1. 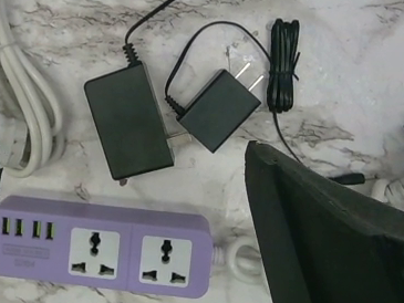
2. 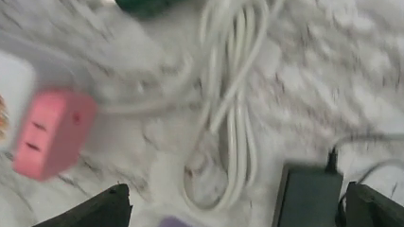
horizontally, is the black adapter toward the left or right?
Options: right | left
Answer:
right
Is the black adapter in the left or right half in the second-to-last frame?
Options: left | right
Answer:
left
